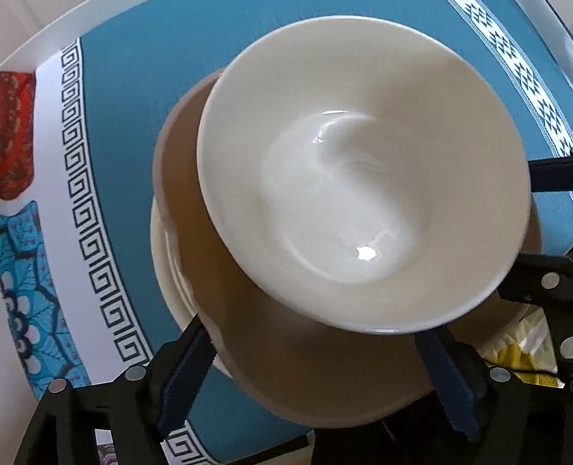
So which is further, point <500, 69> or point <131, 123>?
point <500, 69>
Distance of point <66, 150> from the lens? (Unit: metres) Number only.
0.212
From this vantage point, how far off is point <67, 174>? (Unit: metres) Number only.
0.209
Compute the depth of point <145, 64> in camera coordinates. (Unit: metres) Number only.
0.229
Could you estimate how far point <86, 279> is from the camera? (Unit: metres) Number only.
0.197
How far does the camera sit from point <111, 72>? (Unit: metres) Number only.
0.225
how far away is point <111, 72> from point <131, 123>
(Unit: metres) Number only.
0.074
